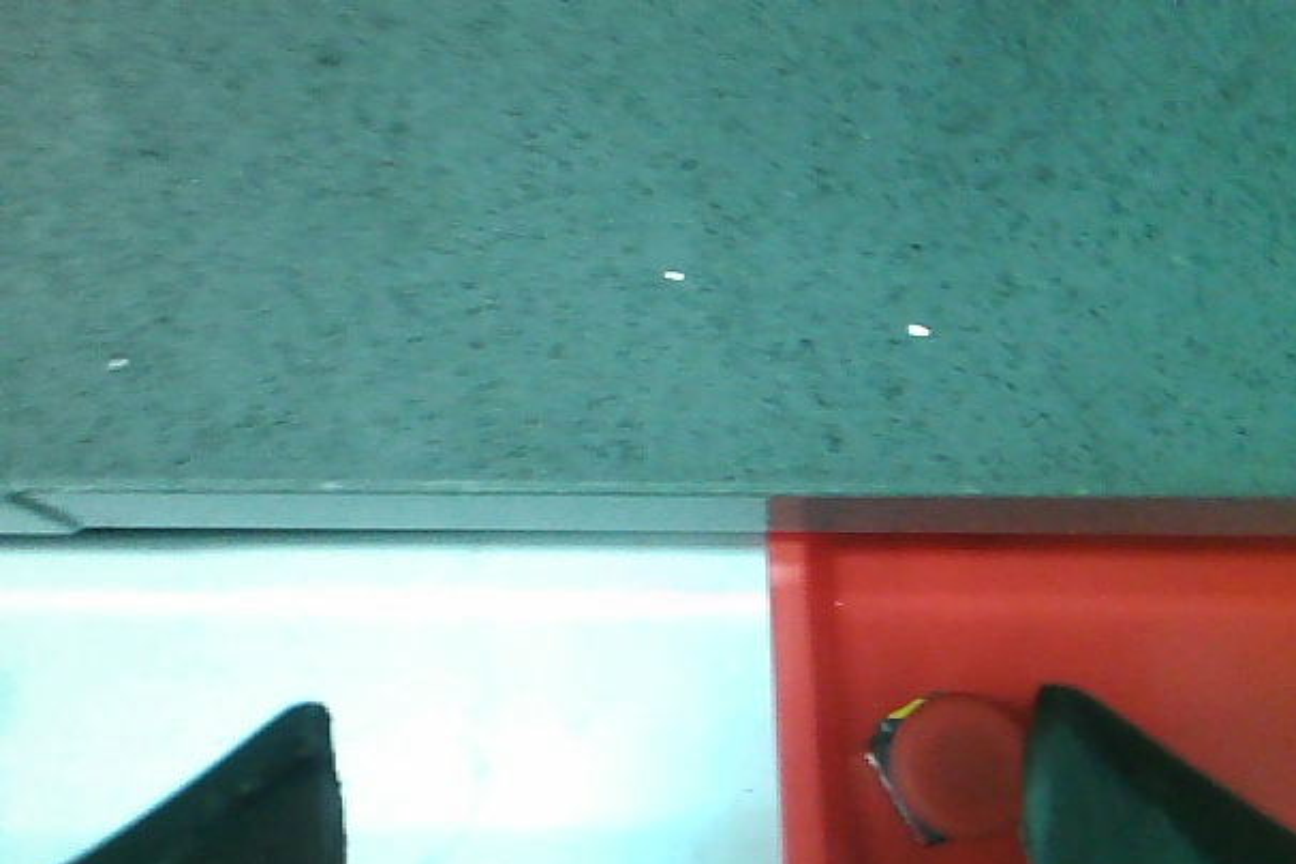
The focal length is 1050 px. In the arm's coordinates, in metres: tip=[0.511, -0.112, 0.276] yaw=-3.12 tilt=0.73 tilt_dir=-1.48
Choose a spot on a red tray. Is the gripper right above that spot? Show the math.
Red tray: at (1070, 621)
Spot straight below the gripper: (754, 854)
Error right in the image ≈ 0.112 m
Error up in the image ≈ 0.073 m
Image right, in the arm's axes = (cos(yaw), sin(yaw)) = (cos(-3.12), sin(-3.12)) = (-1.000, -0.022)
Image up, in the arm's axes = (-sin(yaw), cos(yaw)) = (0.022, -1.000)
Move = error right · image right + error up · image up = 0.112 · (-1.000, -0.022) + 0.073 · (0.022, -1.000) = (-0.110, -0.075) m
Goal = tip + move = (0.511, -0.112) + (-0.110, -0.075) = (0.401, -0.187) m
Distance to move = √((-0.110)² + (-0.075)²) = 0.133 m
Lined up (within 0.02 m)? 0.133 ≥ 0.02, so no
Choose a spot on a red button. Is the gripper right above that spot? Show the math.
Red button: at (950, 766)
Spot straight below the gripper: (754, 854)
Error right in the image ≈ 0.054 m
Error up in the image ≈ 0.018 m
Image right, in the arm's axes = (cos(yaw), sin(yaw)) = (cos(-3.12), sin(-3.12)) = (-1.000, -0.022)
Image up, in the arm's axes = (-sin(yaw), cos(yaw)) = (0.022, -1.000)
Move = error right · image right + error up · image up = 0.054 · (-1.000, -0.022) + 0.018 · (0.022, -1.000) = (-0.054, -0.019) m
Goal = tip + move = (0.511, -0.112) + (-0.054, -0.019) = (0.457, -0.131) m
Distance to move = √((-0.054)² + (-0.019)²) = 0.057 m
Lined up (within 0.02 m)? 0.057 ≥ 0.02, so no
